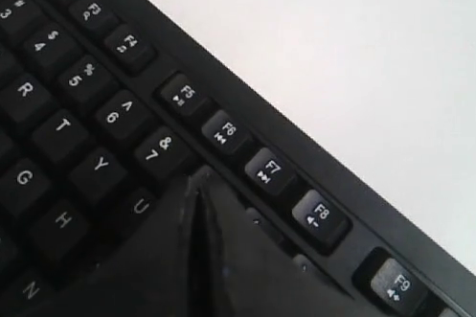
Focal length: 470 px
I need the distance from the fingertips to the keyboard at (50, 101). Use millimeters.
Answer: 69
